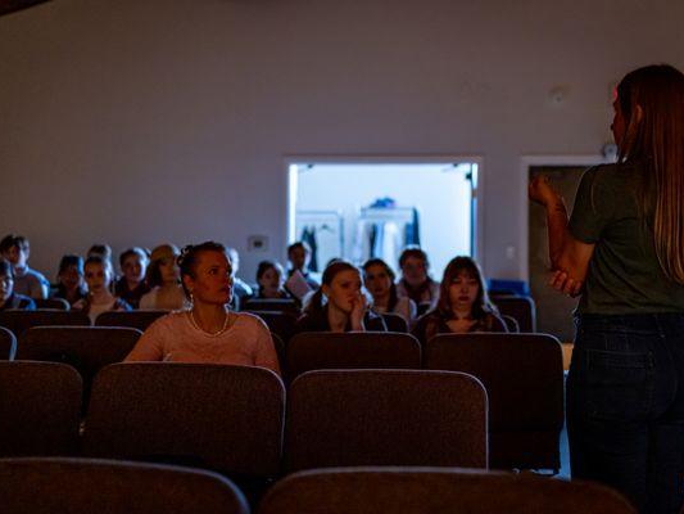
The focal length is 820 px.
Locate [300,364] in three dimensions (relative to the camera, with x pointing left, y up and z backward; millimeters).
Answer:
(161, -420, -3219)

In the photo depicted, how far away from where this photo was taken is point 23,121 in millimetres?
8081

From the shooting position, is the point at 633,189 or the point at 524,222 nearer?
the point at 633,189

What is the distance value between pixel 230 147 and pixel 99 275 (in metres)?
2.87

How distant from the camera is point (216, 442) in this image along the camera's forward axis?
213cm

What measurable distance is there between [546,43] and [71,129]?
465 cm

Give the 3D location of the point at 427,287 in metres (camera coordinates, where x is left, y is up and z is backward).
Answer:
(-0.67, -0.24, -6.41)

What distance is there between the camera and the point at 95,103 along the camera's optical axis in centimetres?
803

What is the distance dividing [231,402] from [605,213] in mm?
1046

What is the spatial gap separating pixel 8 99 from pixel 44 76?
42 centimetres

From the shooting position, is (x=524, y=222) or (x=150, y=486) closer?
(x=150, y=486)

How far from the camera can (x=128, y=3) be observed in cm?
803

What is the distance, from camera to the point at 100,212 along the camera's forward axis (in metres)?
8.05

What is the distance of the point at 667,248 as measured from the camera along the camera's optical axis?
168 centimetres

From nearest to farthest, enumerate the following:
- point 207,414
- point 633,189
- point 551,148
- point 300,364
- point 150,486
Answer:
point 150,486 → point 633,189 → point 207,414 → point 300,364 → point 551,148

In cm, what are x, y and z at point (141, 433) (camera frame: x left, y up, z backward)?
(51, -45, -210)

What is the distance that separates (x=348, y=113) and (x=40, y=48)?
3.11 metres

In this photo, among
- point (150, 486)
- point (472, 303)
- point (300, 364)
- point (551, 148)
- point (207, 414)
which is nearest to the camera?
point (150, 486)

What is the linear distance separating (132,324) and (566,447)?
2418 millimetres

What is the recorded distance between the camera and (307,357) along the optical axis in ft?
10.6

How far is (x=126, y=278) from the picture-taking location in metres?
6.41

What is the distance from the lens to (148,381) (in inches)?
83.9

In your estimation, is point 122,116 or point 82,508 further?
point 122,116
